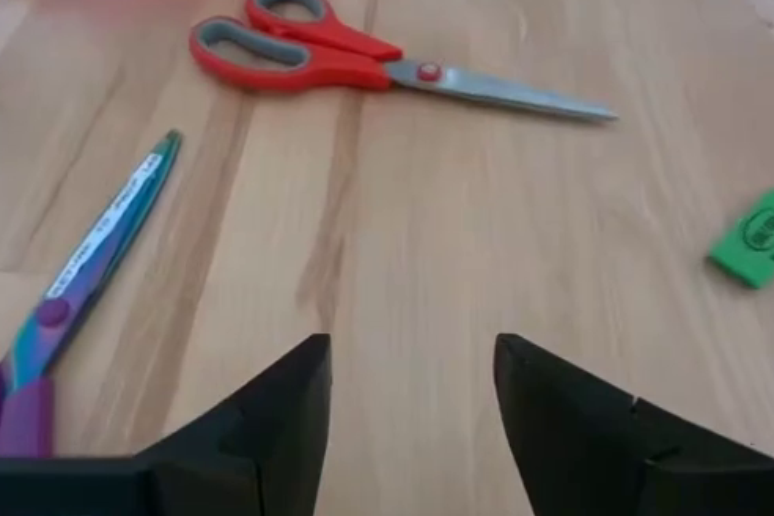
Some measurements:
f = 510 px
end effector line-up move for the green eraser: Right 5.0 in; up 0.2 in
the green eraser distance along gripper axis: 2.8 in
